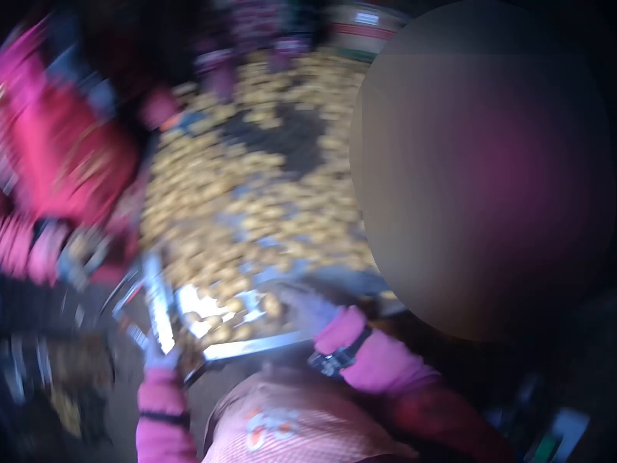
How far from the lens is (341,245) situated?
1.819ft

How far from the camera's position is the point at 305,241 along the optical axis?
0.55m

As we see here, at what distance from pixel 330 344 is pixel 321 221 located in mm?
301

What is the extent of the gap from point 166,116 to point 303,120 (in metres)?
0.43

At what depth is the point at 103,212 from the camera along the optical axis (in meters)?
0.42

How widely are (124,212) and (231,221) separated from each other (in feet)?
1.02

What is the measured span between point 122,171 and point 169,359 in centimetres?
46.1

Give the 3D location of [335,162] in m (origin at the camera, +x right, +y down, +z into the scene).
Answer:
(0.075, -0.193, 0.641)

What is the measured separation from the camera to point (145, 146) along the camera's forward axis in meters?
0.53

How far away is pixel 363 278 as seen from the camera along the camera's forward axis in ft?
1.76

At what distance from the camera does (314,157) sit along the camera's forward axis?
2.097 ft

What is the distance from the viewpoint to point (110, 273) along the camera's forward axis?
460 millimetres

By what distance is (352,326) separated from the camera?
32.8 cm

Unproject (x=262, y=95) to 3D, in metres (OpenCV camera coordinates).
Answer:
(-0.157, -0.473, 0.713)

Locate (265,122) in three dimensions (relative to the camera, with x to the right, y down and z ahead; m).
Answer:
(-0.128, -0.331, 0.659)

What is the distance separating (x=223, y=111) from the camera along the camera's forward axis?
0.65 m
